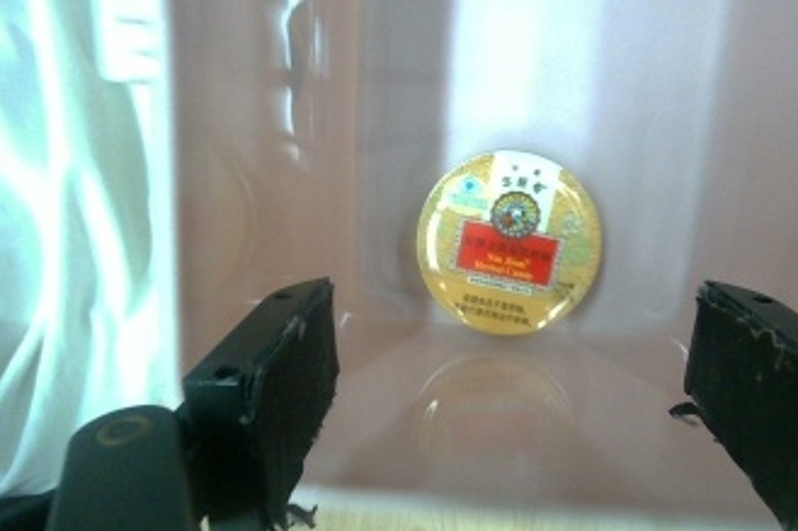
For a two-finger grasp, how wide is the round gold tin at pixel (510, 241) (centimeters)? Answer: 7.0 cm
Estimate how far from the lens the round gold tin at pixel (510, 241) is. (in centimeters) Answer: 20.3 cm
